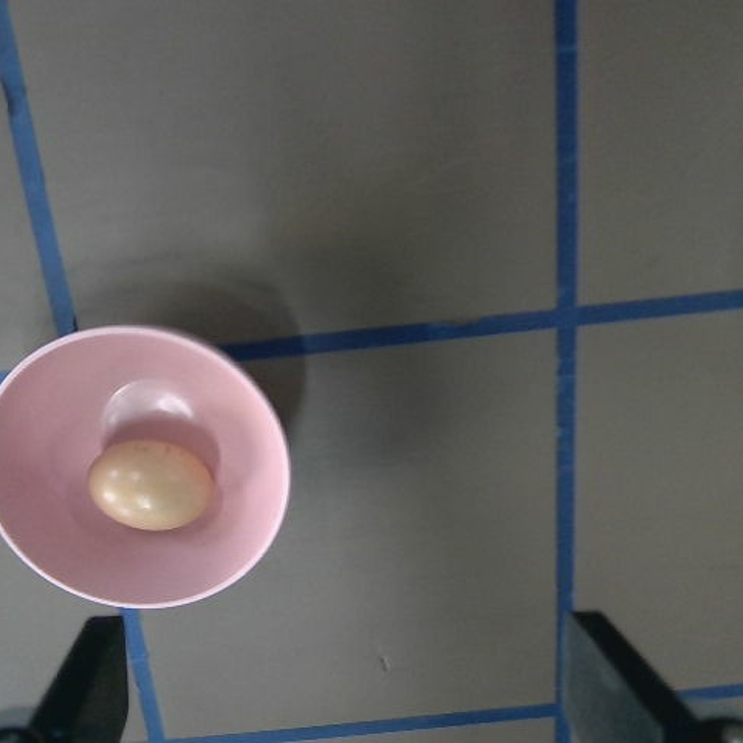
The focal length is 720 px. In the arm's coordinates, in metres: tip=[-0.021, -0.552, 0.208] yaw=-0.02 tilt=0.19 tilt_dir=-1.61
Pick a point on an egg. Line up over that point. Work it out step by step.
Egg: pixel (152, 485)
Going straight down, the gripper lands at: (309, 368)
Gap right in the image ≈ -0.077 m
Gap up in the image ≈ -0.049 m
Image right, in the arm's axes = (cos(yaw), sin(yaw)) = (cos(-0.02), sin(-0.02)) = (1.000, -0.020)
Image up, in the arm's axes = (-sin(yaw), cos(yaw)) = (0.020, 1.000)
Move = gap right × image right + gap up × image up = -0.077 × (1.000, -0.020) + (-0.049) × (0.020, 1.000) = (-0.078, -0.047) m
New position = tip + move = (-0.021, -0.552) + (-0.078, -0.047) = (-0.099, -0.599) m
Distance to move = √((-0.078)² + (-0.047)²) = 0.091 m
Lined up before the move (within 0.02 m)? 0.091 ≥ 0.02, so no
